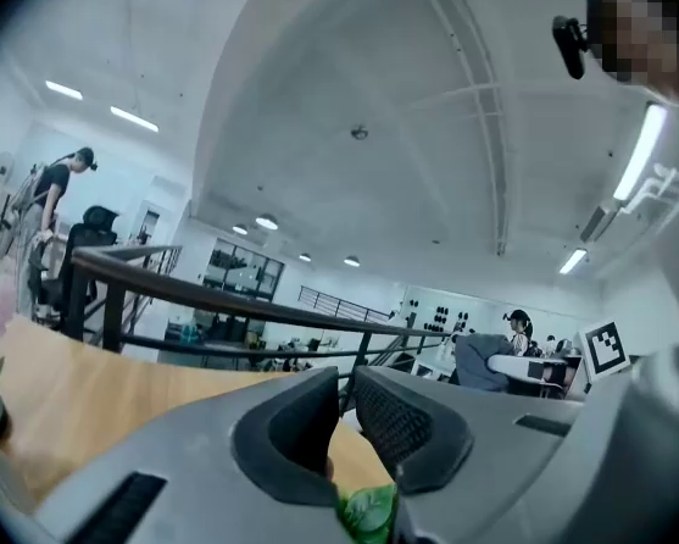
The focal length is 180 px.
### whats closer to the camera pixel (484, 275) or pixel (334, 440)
It looks like pixel (334, 440) is nearer.

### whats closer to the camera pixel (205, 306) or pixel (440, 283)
It looks like pixel (205, 306) is nearer.

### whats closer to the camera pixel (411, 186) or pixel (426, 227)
It looks like pixel (411, 186) is nearer.

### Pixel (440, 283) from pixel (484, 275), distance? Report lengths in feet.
Best guess: 4.0 ft.

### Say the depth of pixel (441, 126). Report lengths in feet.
6.0 ft or so.

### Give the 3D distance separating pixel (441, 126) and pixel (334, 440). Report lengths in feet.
approx 10.1 ft

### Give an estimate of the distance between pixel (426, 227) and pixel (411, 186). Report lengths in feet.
About 5.0 ft, straight-line.

